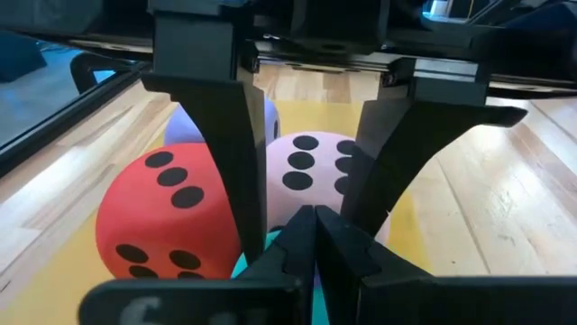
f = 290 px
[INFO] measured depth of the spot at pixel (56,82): 104in.
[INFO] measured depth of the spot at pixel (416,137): 3in.
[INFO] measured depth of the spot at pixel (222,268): 6in.
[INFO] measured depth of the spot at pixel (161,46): 3in.
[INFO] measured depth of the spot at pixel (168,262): 6in.
